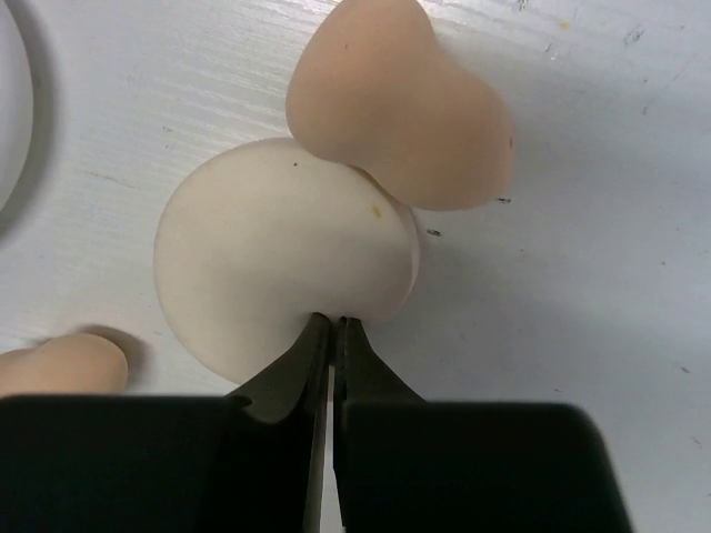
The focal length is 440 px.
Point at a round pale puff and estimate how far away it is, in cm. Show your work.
Location: (274, 235)
Endpoints: (237, 149), (309, 314)
Apparent size = sqrt((309 - 237)^2 + (314 - 149)^2) = 180 px
Physical size: about 5.3 cm
Distance = focal length * physical size / apparent size = 440 * 5.3 / 180 = 13.0 cm
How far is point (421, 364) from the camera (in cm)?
15.4
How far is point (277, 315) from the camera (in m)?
0.139
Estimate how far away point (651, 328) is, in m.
0.136
